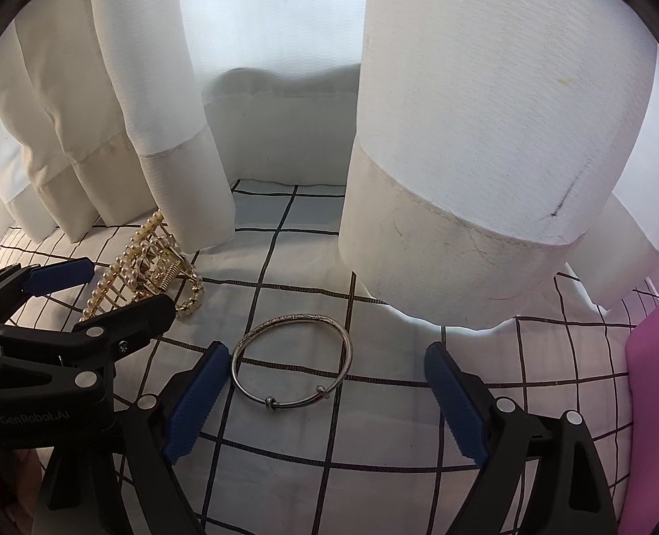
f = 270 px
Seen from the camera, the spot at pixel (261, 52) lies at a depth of 5 inches.
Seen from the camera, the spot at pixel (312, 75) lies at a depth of 5 inches.
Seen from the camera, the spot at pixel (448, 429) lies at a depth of 4 inches.
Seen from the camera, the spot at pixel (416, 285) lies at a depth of 4 inches.
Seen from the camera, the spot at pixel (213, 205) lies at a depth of 5 inches.
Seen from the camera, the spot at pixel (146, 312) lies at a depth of 4 inches.
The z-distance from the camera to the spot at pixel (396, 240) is 4 inches.
